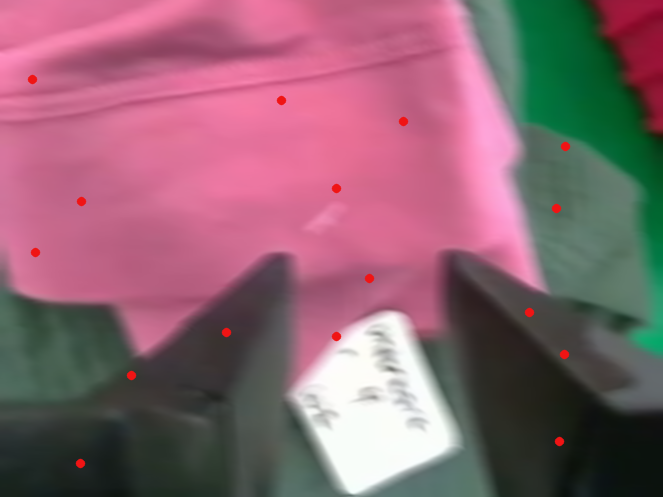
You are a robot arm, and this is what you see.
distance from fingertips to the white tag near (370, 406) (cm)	6
